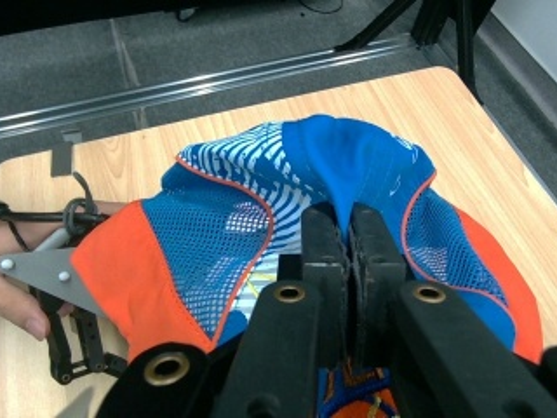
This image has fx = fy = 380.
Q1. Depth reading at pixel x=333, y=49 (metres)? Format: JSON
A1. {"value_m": 1.5}

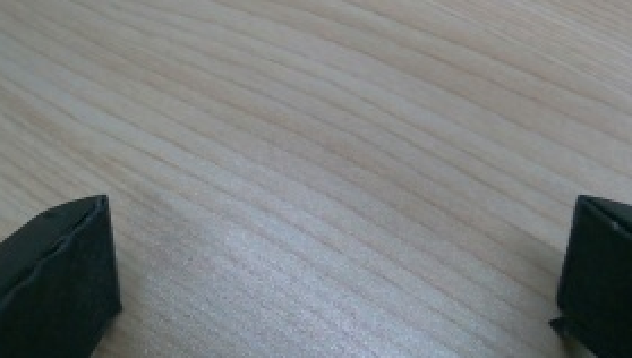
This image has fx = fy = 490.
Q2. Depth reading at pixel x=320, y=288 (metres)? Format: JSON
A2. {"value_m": 0.1}

